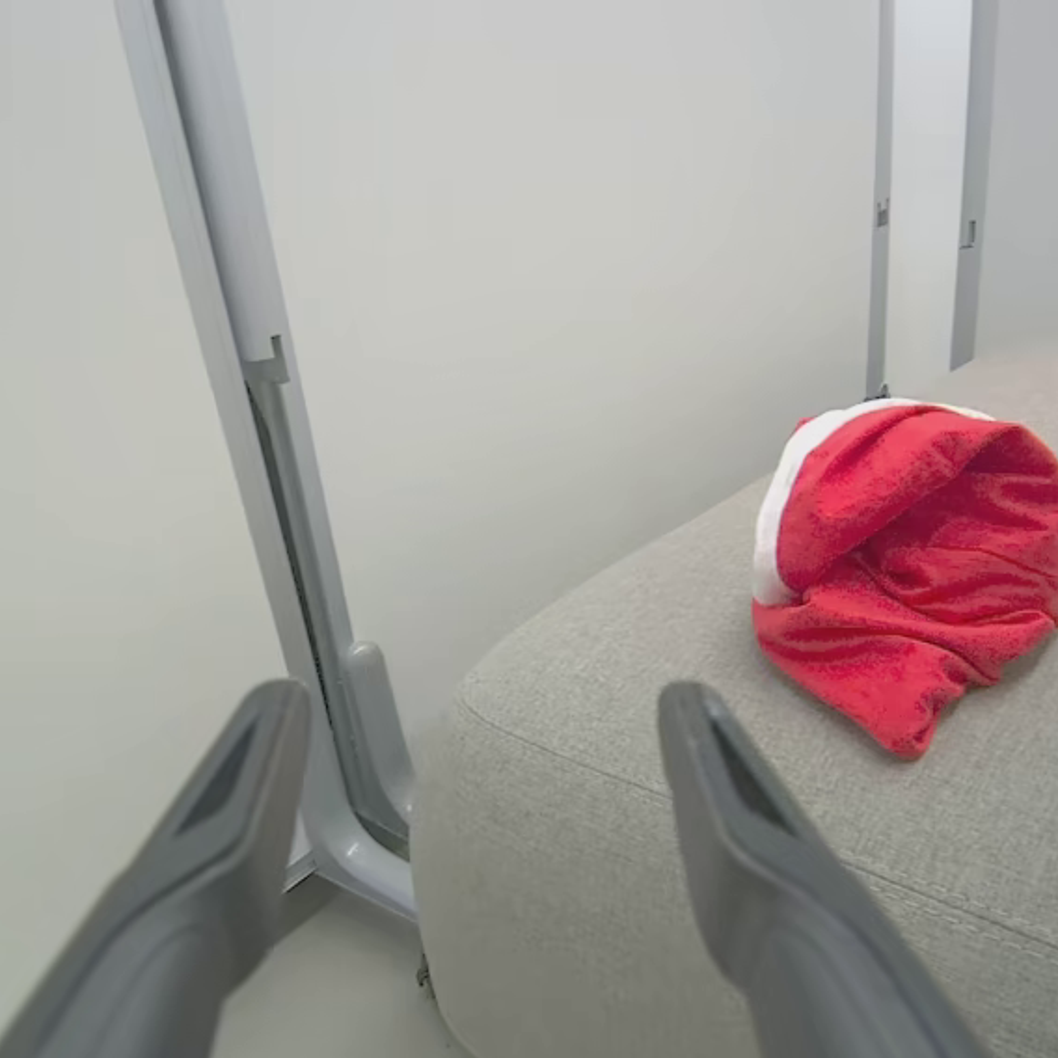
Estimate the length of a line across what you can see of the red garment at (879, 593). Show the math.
Physical size ≈ 13.0 cm
Opposite edges: (809, 692), (1003, 423)
Size in the image = √((1003 - 809)² + (692 - 423)²) = 332 px
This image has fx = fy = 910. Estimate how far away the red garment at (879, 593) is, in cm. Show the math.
Distance from the camera = focal length · physical size / size in the image = 910 · 13.0 / 332 = 35.6 cm
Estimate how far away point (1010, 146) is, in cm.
105.4
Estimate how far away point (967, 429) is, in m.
0.354
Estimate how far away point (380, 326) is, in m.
0.733
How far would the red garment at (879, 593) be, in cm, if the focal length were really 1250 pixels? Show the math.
Distance from the camera = focal length · physical size / size in the image = 1250 · 13.0 / 332 = 48.9 cm
